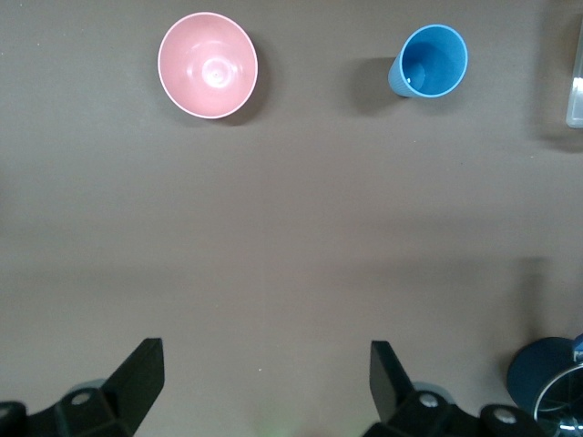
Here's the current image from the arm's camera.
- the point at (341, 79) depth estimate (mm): 526
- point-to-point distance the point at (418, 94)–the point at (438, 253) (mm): 275
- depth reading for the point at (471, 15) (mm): 506
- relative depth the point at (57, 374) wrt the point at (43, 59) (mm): 116
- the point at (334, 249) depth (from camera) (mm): 584
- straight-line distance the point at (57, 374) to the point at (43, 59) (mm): 537
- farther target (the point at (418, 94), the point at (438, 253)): point at (438, 253)
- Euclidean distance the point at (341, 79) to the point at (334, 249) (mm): 266
